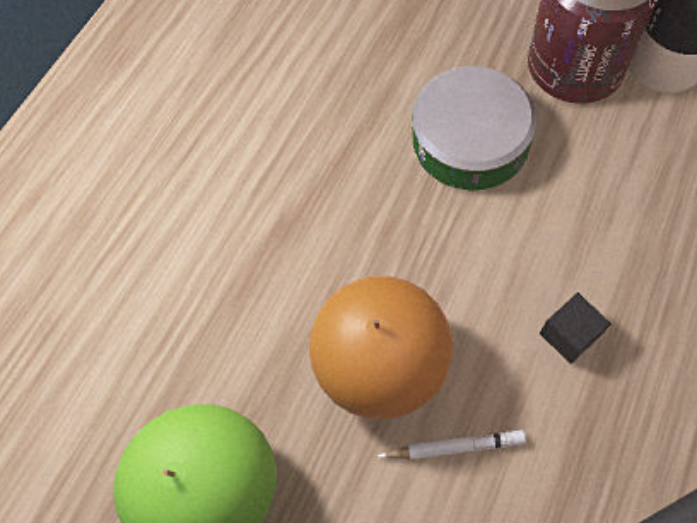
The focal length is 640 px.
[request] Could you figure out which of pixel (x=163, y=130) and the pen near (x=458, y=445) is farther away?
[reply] Pixel (x=163, y=130) is deeper.
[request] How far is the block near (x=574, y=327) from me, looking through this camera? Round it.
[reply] Close to 37 centimetres.
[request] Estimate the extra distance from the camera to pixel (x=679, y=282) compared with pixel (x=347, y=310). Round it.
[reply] Roughly 6 centimetres.
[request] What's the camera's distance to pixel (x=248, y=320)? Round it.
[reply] About 43 centimetres from the camera.
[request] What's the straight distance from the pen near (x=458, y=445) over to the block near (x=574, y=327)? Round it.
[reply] Best guess: 10 centimetres.
